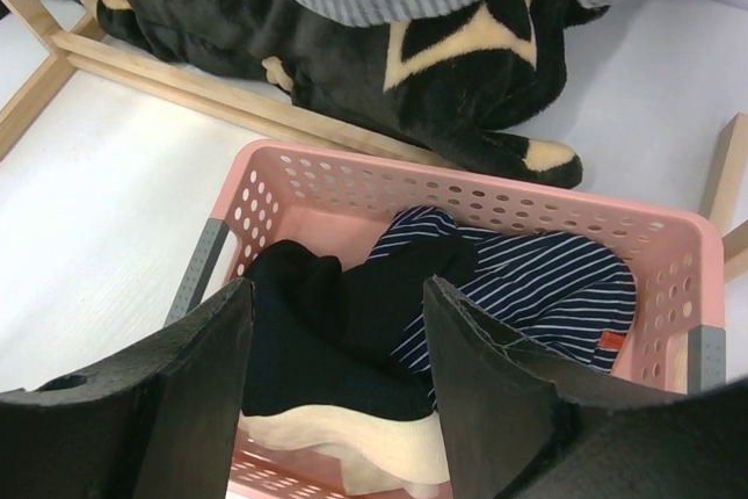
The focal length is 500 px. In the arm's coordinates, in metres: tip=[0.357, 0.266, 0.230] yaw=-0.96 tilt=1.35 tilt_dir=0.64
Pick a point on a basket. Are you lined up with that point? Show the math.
Basket: at (398, 176)
Going straight down, the gripper lands at: (370, 369)
Gap right in the picture ≈ 0.020 m
Gap up in the picture ≈ 0.126 m
Picture right, in the arm's axes = (cos(yaw), sin(yaw)) = (cos(-0.96), sin(-0.96)) = (0.574, -0.819)
Picture up, in the arm's axes = (-sin(yaw), cos(yaw)) = (0.819, 0.574)
Move = gap right * picture right + gap up * picture up = 0.020 * (0.574, -0.819) + 0.126 * (0.819, 0.574) = (0.115, 0.056) m
Target = tip + move = (0.357, 0.266) + (0.115, 0.056) = (0.472, 0.322) m
Distance to move = sqrt(0.115^2 + 0.056^2) = 0.128 m
Lined up (within 0.02 m)? 0.128 >= 0.02, so no
